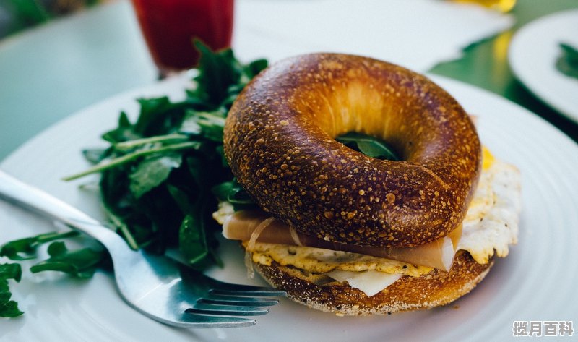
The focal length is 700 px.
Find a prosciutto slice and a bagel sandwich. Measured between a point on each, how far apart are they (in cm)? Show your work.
Prosciutto slice: at (290, 236), depth ≈ 28.0 cm
Bagel sandwich: at (363, 197), depth ≈ 25.5 cm
Difference in the image plane ≈ 3.2 cm
Depth difference = 28.0 − 25.5 = 2.5 cm
Distance = √(difference in the image plane² + depth difference²) = √(3.2² + 2.5²) = 4.1 cm
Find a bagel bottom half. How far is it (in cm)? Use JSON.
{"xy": [385, 298], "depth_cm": 27.3}
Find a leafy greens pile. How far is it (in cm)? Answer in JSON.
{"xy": [175, 163], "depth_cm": 32.8}
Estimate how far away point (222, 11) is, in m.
0.46
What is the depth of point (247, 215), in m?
0.29
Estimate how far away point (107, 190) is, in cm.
33.8
